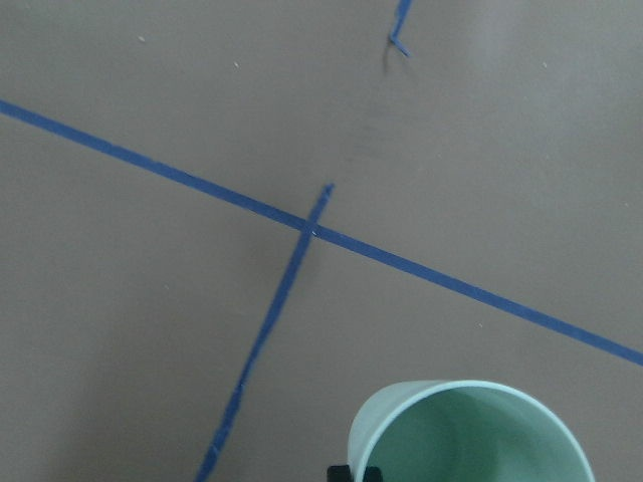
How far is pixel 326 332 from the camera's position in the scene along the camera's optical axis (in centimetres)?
35.9

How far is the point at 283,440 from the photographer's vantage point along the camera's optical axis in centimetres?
34.7

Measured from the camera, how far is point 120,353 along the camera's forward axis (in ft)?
1.132

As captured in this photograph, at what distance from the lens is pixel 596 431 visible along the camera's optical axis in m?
0.367

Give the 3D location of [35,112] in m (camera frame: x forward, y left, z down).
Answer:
(0.362, 0.223, -0.101)

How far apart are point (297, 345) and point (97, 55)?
27.9 cm

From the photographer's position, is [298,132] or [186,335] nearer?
[186,335]

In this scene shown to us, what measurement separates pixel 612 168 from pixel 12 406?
506mm

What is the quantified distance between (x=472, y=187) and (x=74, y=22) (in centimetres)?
34.7

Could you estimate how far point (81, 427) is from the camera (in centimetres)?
33.7

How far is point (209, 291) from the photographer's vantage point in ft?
1.166

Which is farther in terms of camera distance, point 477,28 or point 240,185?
point 477,28

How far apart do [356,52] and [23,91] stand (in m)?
0.266

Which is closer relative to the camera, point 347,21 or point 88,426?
point 88,426

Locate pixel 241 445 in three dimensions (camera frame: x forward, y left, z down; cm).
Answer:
(34.4, 5.9, 15.0)

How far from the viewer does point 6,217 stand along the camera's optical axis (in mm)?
351

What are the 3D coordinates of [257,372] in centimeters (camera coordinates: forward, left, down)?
(35.1, 4.8, 9.7)

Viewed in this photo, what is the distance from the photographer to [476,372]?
365 millimetres

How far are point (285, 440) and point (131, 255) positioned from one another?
181 mm

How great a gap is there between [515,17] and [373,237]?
23.0 cm

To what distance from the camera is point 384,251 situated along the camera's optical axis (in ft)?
1.212
